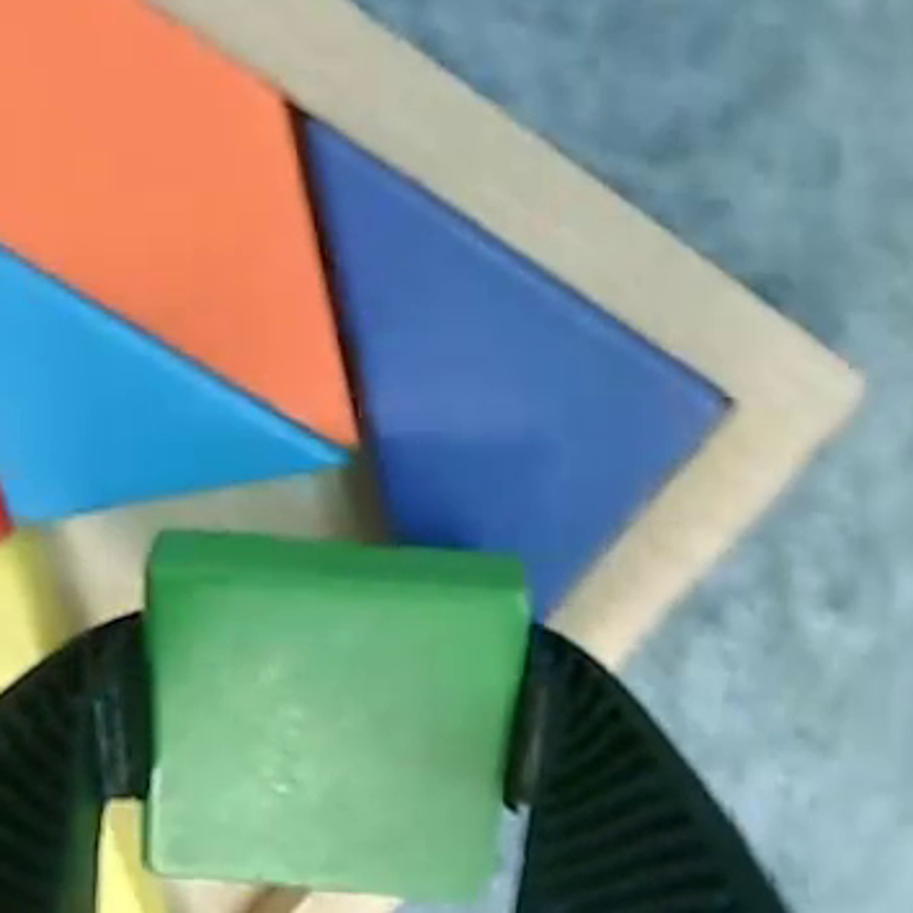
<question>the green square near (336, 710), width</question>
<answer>In reality, the green square near (336, 710) is 3.4cm wide.</answer>
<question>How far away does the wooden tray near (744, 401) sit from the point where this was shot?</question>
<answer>In this image, the depth of the wooden tray near (744, 401) is roughly 11.5cm.</answer>
